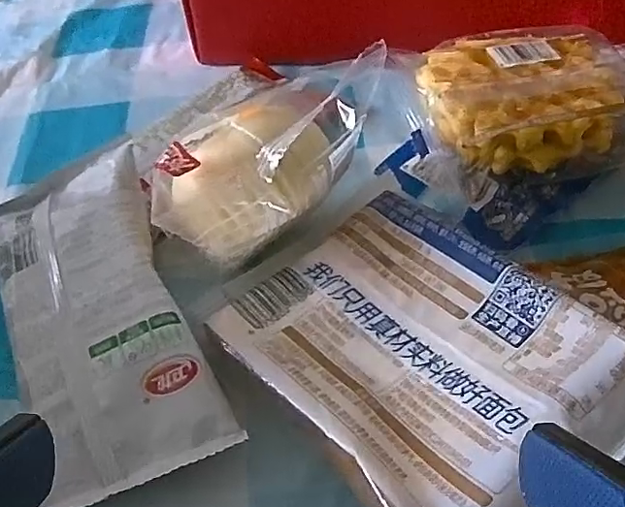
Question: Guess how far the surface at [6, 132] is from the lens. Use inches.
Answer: About 13.6 in.

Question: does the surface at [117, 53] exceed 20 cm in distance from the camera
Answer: Yes.

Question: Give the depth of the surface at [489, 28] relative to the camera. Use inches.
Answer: About 12.8 in.

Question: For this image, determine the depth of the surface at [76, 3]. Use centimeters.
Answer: About 44.0 cm.

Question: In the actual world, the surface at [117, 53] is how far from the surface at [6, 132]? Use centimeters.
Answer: About 8.0 cm.

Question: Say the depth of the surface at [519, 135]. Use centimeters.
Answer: About 25.2 cm.

